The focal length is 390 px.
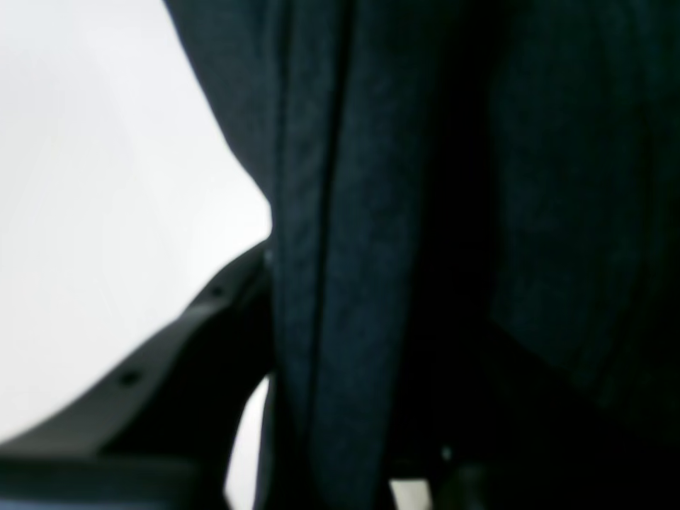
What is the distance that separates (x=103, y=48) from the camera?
162 millimetres

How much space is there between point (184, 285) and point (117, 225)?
46mm

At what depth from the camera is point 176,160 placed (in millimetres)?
160

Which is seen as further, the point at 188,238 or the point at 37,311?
the point at 37,311

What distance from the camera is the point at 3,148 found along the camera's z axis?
21.0cm

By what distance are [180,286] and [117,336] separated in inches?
2.42

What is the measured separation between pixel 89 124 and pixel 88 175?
0.079ft

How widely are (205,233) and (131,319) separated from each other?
0.074 m

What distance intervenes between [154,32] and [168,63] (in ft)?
0.045

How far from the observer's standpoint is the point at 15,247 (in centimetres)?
22.9

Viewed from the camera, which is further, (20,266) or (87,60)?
(20,266)

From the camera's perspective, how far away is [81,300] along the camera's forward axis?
211 millimetres

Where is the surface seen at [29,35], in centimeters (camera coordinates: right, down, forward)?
(-15.1, -10.7, 18.1)

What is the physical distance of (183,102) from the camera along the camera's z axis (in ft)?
0.500

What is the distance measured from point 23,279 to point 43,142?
0.314 ft

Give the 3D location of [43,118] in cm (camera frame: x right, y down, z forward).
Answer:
(-15.0, -6.9, 18.9)

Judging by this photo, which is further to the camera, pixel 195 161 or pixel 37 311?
pixel 37 311

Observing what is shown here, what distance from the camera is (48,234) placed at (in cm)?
21.1

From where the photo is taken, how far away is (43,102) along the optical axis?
18.7 centimetres

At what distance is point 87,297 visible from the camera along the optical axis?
0.685 feet

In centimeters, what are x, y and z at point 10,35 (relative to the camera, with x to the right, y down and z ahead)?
(-16.4, -11.0, 18.6)
